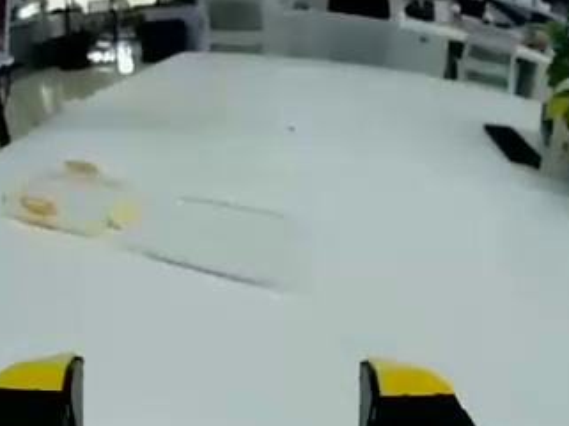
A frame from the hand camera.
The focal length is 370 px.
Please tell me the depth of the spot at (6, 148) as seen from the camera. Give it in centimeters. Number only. 54.4
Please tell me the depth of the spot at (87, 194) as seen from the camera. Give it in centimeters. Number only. 43.2
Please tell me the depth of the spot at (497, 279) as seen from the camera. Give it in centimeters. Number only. 35.6
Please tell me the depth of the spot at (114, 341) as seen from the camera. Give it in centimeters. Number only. 26.7
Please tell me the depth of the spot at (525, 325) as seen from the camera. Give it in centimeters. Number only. 30.4
